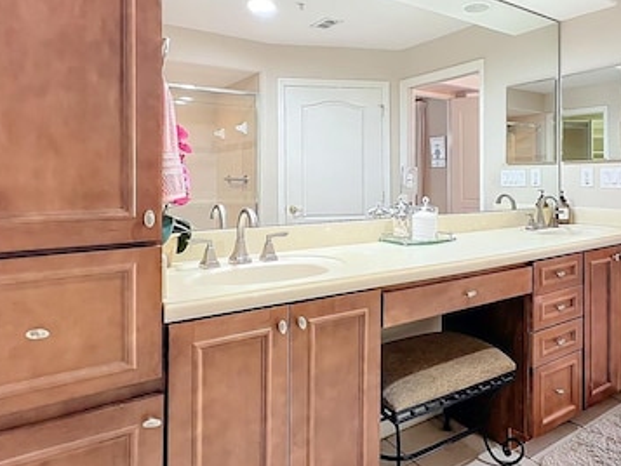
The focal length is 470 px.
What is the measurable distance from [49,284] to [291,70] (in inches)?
53.0

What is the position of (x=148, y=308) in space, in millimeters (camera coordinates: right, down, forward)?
(-333, 154, 1143)

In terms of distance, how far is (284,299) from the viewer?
4.20 feet

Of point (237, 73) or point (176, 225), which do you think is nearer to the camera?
point (176, 225)

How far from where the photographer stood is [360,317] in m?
1.40

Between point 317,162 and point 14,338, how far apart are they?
4.29ft

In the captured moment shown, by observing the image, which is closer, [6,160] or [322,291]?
[6,160]

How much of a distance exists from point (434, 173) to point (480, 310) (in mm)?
731

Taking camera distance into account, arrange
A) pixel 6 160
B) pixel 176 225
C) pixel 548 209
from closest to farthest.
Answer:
1. pixel 6 160
2. pixel 176 225
3. pixel 548 209

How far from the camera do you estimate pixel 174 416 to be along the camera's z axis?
1.20 meters

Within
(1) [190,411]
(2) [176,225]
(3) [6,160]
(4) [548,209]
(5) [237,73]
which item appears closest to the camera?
(3) [6,160]

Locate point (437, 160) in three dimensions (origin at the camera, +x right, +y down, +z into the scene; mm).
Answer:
(673, -381, 2342)

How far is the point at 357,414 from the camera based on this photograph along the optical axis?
56.4 inches

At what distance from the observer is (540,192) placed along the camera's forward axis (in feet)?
8.64

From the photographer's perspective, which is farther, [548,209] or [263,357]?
[548,209]

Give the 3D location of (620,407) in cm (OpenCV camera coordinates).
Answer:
(155, 87, 219)

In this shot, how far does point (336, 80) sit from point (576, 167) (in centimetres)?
158

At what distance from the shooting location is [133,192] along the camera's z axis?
43.8 inches

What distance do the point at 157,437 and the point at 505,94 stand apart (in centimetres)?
234

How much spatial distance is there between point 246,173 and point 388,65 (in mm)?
890

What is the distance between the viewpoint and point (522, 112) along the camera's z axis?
2.56m

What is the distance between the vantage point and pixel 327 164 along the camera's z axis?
2.12 metres

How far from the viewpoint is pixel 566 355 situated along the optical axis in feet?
6.30
